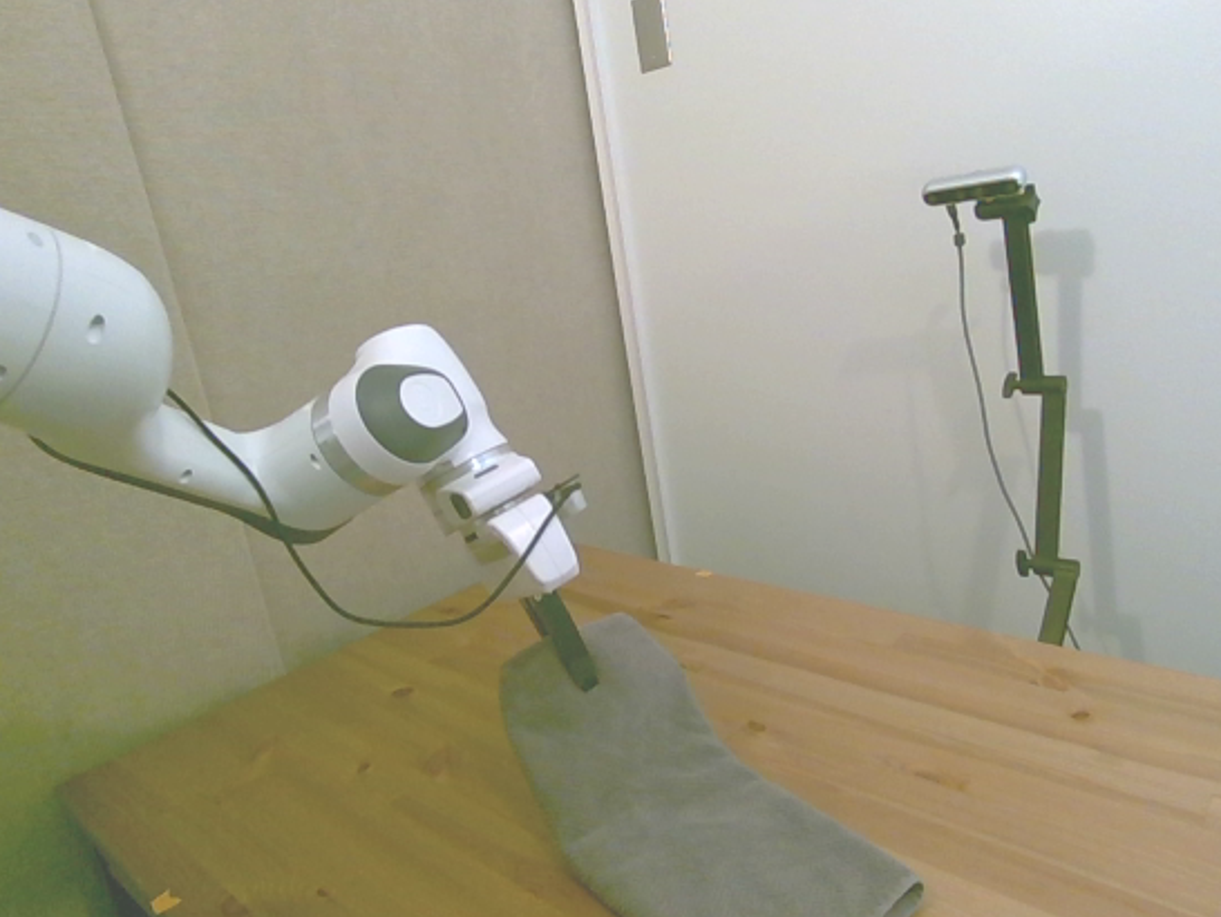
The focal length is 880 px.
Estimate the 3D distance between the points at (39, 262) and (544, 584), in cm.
38.5
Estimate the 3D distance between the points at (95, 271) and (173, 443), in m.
0.168
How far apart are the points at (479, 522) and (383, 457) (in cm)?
10.3
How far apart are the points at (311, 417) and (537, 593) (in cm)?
23.4
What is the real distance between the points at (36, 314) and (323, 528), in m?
0.299
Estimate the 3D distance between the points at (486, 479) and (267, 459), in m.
0.165
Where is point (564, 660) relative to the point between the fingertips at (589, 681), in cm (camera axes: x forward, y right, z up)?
-1.0, -2.0, 2.1
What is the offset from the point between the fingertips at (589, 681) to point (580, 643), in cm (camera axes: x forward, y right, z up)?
-0.9, -0.7, 3.6
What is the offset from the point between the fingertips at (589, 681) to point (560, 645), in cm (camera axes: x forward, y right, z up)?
-1.9, -2.3, 3.6
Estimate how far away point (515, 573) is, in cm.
74.3
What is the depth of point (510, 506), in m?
0.705
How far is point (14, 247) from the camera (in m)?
0.436
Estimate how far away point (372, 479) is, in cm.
66.6
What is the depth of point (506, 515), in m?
0.697
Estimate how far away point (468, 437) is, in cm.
74.1
